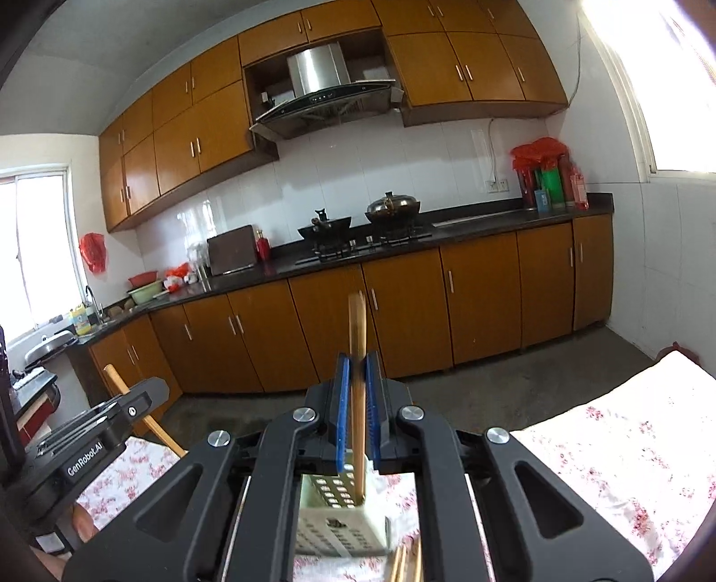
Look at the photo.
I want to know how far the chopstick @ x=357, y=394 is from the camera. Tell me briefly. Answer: The distance from the camera to the chopstick @ x=357, y=394 is 0.118 metres.
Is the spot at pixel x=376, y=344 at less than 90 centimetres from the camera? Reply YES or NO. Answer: NO
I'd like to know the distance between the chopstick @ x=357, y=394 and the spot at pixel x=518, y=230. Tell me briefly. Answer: The straight-line distance between the chopstick @ x=357, y=394 and the spot at pixel x=518, y=230 is 1.372 metres.
